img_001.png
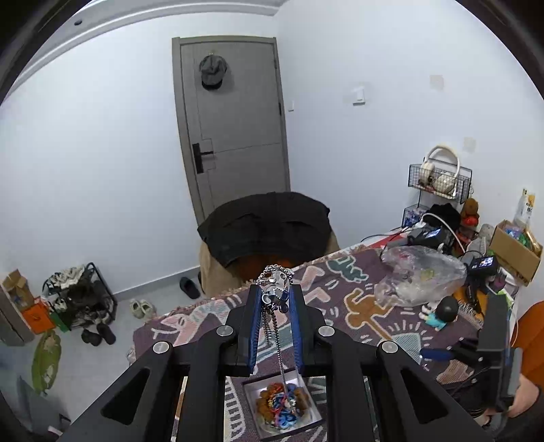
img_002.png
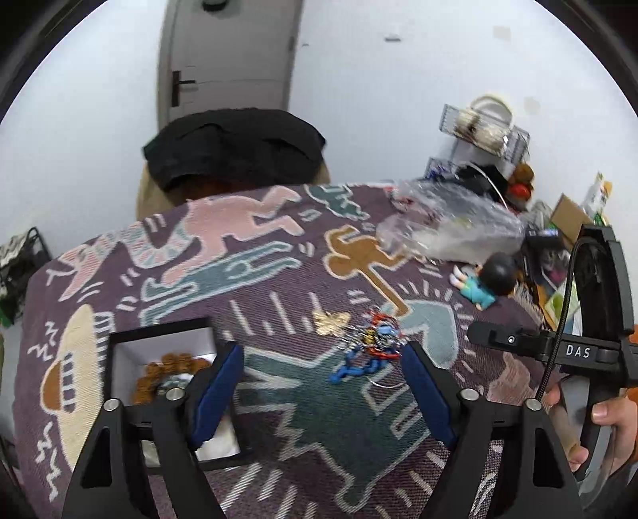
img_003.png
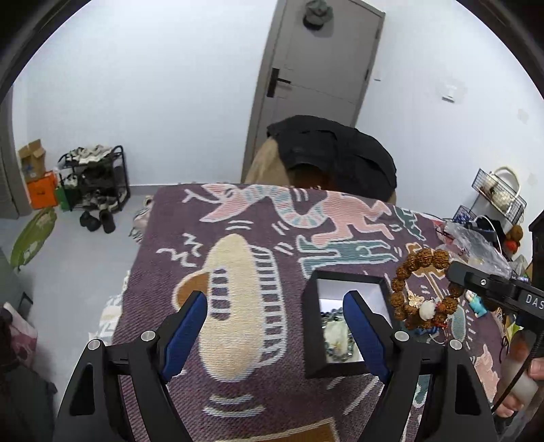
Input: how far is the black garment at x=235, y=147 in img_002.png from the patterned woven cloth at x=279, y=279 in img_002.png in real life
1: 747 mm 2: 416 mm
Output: 2
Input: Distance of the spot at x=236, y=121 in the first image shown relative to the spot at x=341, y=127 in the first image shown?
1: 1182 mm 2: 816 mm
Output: 2
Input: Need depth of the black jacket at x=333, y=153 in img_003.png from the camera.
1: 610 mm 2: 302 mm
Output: 1
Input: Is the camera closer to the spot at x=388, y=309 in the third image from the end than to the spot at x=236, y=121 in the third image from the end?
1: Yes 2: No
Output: 1
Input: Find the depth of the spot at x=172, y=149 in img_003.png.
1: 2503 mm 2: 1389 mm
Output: 2
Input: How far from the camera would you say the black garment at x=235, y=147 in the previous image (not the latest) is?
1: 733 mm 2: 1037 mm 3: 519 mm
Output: 3
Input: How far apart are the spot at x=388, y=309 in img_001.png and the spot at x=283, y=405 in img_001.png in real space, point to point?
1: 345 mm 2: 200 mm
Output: 1
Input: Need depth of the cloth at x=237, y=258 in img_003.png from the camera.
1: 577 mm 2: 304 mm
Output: 2
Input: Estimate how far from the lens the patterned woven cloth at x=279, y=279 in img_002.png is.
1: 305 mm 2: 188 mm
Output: 1
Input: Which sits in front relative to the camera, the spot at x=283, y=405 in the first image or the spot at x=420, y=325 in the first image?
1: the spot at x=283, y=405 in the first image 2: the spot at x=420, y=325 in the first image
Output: 1
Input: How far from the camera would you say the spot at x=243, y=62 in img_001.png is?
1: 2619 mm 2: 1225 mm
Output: 2
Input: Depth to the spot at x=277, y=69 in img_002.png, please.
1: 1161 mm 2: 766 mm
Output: 1
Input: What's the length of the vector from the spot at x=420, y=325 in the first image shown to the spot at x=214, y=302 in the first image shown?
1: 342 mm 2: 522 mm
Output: 2
